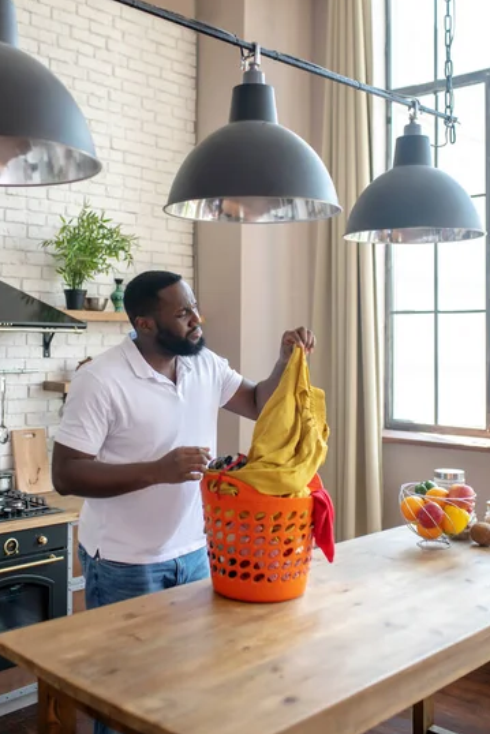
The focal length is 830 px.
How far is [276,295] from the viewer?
16.1 feet

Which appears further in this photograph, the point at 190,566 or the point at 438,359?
the point at 438,359

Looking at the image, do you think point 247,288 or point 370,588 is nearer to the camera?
point 370,588

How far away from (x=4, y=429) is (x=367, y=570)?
2.37m

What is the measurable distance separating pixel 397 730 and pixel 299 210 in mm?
2207

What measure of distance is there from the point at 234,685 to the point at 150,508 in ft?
2.95

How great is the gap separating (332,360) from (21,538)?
2012mm

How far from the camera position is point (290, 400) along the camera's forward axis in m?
2.07

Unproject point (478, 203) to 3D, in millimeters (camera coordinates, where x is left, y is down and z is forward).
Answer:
(-1275, -892, 4509)

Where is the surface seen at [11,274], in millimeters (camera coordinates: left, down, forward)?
(1185, -468, 4181)

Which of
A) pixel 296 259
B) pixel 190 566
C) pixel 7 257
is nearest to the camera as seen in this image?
pixel 190 566

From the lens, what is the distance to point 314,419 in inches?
83.2

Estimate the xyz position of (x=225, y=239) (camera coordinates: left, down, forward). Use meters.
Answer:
(0.11, -0.75, 4.82)

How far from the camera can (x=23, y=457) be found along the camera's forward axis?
4.17m

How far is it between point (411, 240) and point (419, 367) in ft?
6.61

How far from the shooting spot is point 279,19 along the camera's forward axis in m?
4.89

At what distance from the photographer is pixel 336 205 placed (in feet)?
6.67

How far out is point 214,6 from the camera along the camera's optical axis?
489 centimetres

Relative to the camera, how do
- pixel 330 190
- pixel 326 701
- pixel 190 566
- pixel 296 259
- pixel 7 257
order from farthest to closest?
1. pixel 296 259
2. pixel 7 257
3. pixel 190 566
4. pixel 330 190
5. pixel 326 701

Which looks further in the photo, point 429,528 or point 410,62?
point 410,62

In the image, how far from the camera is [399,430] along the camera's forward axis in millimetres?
4848

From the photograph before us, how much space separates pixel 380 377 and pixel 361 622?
2.85m

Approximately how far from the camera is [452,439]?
4420 mm
